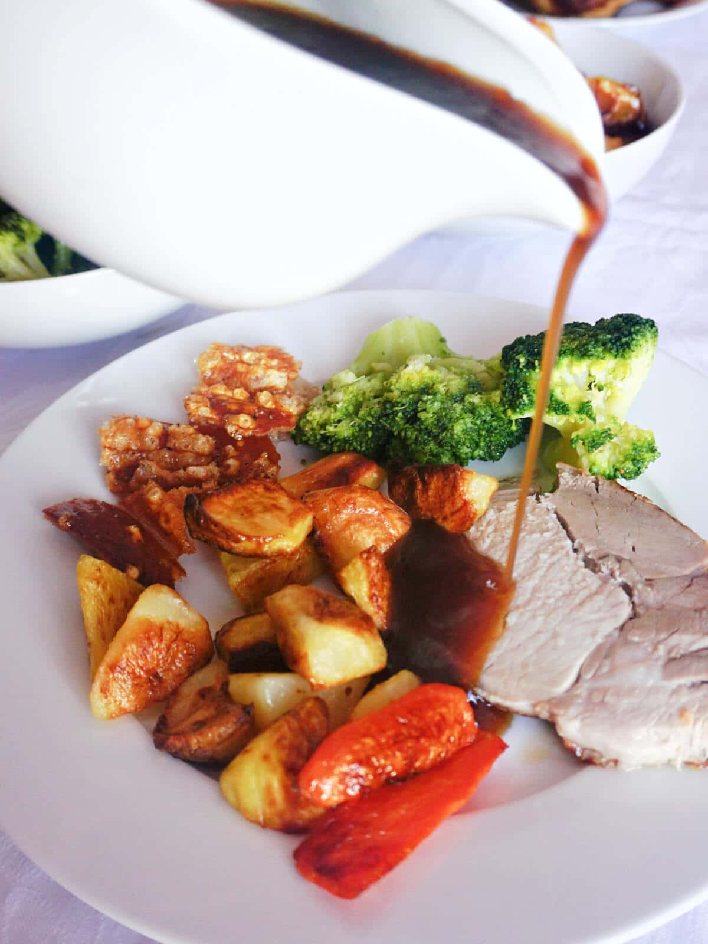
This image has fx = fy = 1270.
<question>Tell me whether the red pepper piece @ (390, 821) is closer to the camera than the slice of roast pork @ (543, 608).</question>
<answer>Yes</answer>
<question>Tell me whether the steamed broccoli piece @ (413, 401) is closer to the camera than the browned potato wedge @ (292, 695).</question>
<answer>No</answer>
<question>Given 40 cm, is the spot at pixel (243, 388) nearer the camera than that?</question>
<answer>No</answer>
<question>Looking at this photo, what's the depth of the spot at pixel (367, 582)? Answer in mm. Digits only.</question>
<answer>408</answer>
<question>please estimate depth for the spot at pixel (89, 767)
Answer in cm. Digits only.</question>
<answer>37.1</answer>
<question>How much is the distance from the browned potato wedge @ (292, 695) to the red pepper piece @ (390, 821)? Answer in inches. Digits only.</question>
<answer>2.0</answer>
